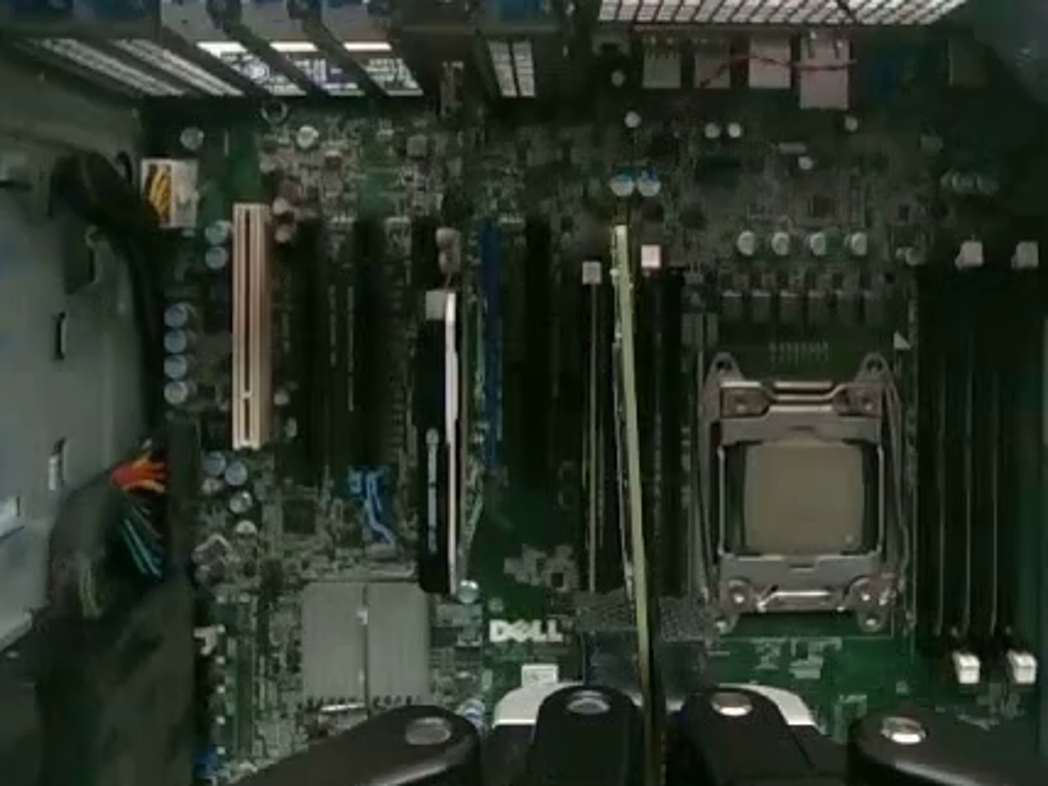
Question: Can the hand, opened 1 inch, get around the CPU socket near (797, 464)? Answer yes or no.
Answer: no

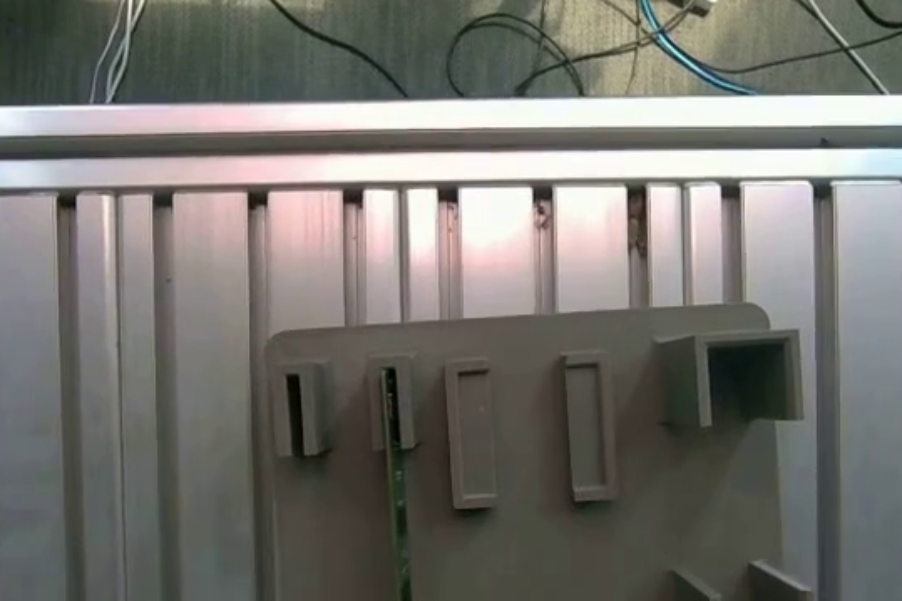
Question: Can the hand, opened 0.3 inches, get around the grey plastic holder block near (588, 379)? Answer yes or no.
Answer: no

